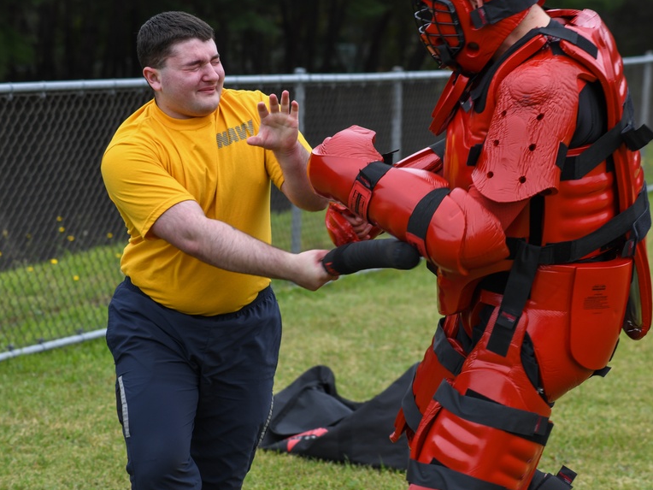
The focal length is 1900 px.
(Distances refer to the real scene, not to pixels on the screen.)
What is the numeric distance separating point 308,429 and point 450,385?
15.1 feet

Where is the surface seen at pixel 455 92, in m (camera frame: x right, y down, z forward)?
(0.39, -0.46, 5.75)

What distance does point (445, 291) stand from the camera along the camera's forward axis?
5768mm

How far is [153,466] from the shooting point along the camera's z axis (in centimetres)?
600

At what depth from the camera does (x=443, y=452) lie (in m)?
5.46

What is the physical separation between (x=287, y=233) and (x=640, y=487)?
26.9ft

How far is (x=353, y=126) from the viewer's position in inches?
232

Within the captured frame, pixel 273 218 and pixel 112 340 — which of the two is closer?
pixel 112 340

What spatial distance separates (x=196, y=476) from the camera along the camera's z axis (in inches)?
246

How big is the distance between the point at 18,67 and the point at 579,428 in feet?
110

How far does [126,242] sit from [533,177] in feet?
36.5

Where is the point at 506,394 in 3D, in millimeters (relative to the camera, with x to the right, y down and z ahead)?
(517, 430, 5451)

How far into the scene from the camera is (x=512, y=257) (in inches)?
217

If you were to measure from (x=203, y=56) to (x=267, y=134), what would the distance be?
399 millimetres

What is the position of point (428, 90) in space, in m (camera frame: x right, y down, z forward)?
(1.14, -1.73, 21.18)

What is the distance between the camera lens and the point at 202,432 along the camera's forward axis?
22.5 ft

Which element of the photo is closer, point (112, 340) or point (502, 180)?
point (502, 180)

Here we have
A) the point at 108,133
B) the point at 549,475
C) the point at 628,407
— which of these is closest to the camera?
the point at 549,475

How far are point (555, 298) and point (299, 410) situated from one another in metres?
5.20

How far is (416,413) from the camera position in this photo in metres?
6.27

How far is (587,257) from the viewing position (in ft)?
18.2

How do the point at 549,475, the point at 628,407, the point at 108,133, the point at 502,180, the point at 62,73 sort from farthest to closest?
the point at 62,73 → the point at 108,133 → the point at 628,407 → the point at 549,475 → the point at 502,180

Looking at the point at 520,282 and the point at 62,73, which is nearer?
the point at 520,282
